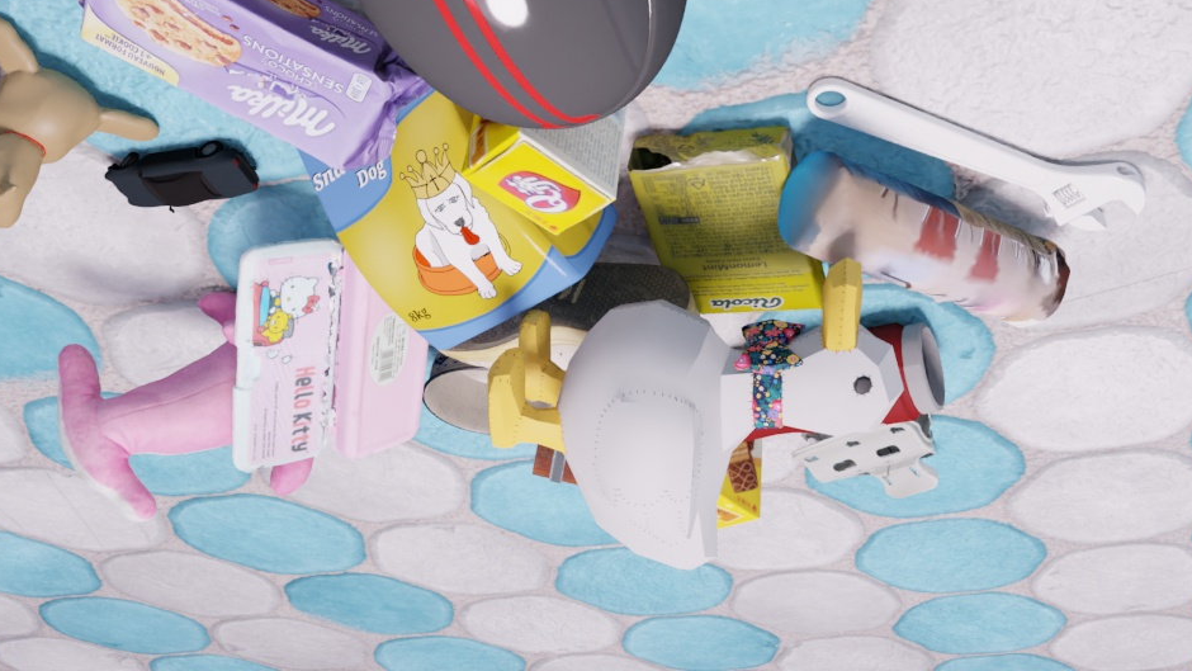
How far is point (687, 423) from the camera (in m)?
0.72
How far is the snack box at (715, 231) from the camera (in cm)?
87.9
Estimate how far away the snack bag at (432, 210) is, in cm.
82.3
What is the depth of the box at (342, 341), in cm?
91.1
